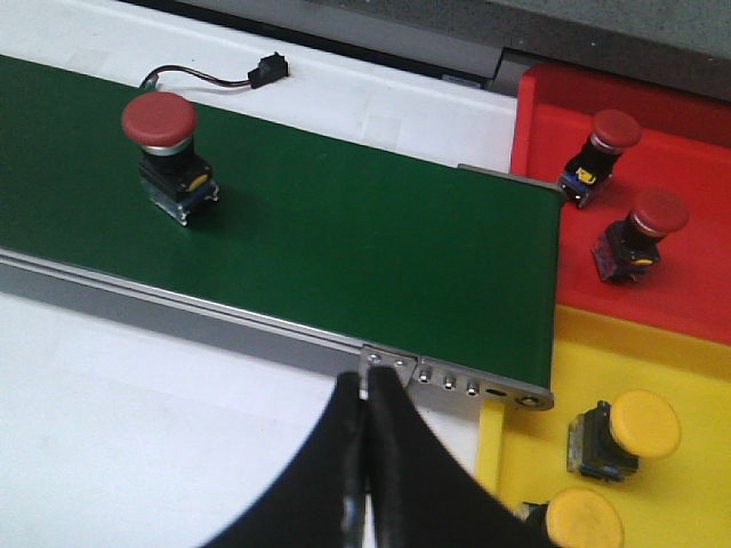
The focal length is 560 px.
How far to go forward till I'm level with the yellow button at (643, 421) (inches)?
6.3 inches

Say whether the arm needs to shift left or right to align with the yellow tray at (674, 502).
right

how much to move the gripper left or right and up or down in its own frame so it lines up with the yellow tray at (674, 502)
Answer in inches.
right: 7.6 inches, down: 7.8 inches

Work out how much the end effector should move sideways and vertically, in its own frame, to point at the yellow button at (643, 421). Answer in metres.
right: 0.148 metres, down: 0.118 metres

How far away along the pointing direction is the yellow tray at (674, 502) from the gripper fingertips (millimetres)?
187 millimetres

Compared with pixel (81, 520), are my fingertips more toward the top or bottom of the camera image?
top

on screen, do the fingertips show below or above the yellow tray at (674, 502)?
above

